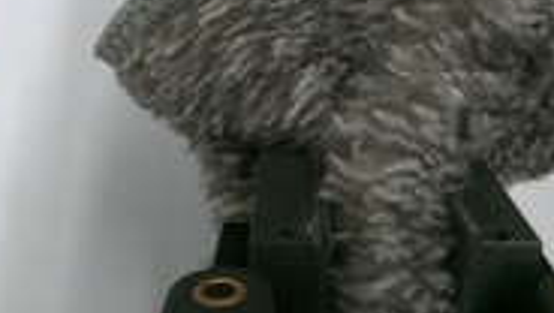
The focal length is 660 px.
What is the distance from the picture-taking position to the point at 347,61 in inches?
3.48

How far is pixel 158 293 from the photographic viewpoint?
0.178 m

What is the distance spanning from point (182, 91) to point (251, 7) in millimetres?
16

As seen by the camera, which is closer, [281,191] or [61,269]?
[281,191]

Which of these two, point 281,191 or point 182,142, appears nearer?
point 281,191

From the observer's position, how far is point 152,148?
0.615 ft

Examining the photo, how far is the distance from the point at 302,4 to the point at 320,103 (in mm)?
14

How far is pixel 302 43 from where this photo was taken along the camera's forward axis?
8.8 cm

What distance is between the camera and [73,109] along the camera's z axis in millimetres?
190

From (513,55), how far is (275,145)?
1.38 inches

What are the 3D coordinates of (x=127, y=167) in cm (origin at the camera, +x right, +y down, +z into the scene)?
(-4.2, 0.3, 18.6)

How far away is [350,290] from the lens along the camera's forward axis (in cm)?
8.1

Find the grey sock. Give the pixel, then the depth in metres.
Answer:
(392, 37), 0.085 metres

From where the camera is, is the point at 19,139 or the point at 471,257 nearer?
the point at 471,257

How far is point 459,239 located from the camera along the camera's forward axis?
0.259 ft

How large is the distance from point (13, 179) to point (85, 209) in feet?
0.073

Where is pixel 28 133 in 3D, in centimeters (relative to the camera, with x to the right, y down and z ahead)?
(-7.0, -0.6, 18.8)

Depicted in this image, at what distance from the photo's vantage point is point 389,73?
0.085 meters
